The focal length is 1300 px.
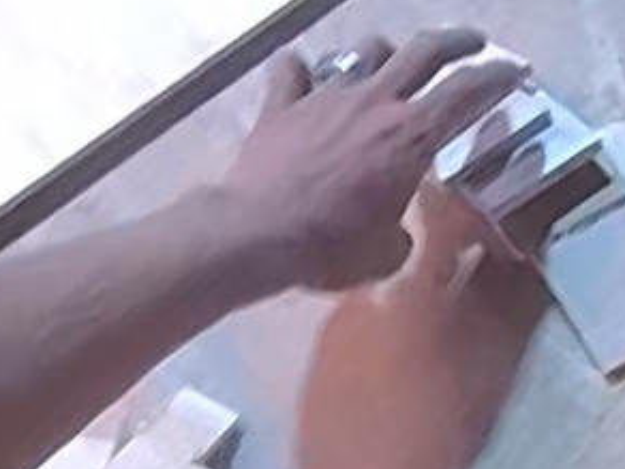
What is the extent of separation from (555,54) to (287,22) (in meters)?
0.151

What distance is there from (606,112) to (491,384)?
172 millimetres

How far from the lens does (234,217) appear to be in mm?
513

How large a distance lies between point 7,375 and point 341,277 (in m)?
0.196

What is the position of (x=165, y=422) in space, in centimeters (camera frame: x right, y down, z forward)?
(-6.9, 8.9, 62.4)

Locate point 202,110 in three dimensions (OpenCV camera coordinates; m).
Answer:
(-0.060, -0.068, 0.729)

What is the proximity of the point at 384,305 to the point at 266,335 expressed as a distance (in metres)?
0.062

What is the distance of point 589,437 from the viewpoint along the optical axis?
0.625m

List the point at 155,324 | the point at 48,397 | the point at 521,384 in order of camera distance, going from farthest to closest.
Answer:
the point at 521,384
the point at 155,324
the point at 48,397

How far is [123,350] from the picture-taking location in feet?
1.540

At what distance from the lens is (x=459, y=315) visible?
663 millimetres

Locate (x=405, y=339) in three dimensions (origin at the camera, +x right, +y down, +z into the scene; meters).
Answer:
(0.047, 0.053, 0.656)

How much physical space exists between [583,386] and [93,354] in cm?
28.1

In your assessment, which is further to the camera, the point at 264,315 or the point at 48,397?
the point at 264,315

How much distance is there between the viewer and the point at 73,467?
61.7 centimetres

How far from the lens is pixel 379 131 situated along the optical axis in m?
0.575

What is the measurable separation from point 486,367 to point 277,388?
0.105m

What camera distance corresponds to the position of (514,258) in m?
0.667

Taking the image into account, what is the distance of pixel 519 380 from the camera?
64.2 centimetres

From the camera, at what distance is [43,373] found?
43.6cm

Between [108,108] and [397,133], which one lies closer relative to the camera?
[397,133]

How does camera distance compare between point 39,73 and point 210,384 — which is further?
point 39,73

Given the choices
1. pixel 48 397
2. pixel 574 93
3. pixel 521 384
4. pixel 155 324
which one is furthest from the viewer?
pixel 574 93
